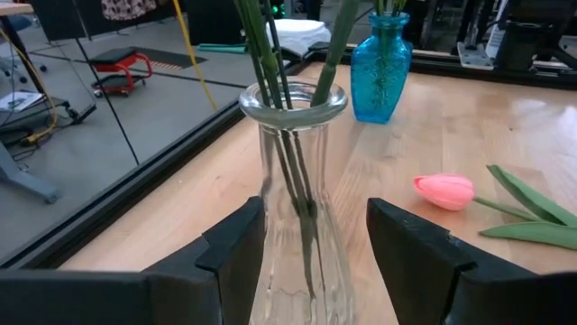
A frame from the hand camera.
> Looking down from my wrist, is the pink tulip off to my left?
Nope.
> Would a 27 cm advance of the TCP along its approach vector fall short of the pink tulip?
Nope.
